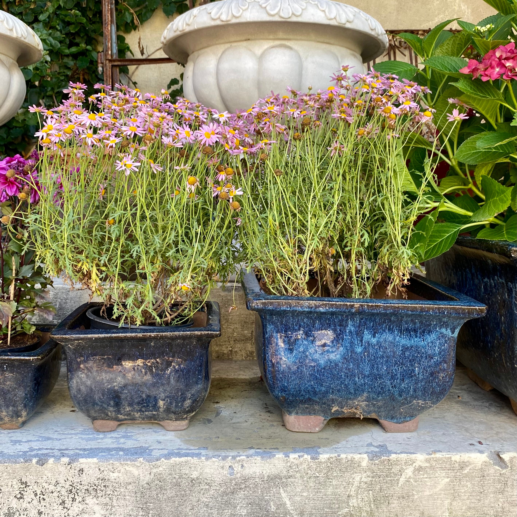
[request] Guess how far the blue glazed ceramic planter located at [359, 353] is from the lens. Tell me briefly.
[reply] 103.4 centimeters from the camera.
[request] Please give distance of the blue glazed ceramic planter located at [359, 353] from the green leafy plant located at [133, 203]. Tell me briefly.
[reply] 41.4 centimeters
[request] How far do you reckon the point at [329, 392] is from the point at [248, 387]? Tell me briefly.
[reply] Roughly 25.3 centimeters.
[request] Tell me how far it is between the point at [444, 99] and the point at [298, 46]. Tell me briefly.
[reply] Straight line: 36.3 centimeters.
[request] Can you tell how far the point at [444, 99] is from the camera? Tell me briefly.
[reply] Estimated at 119.8 centimeters.
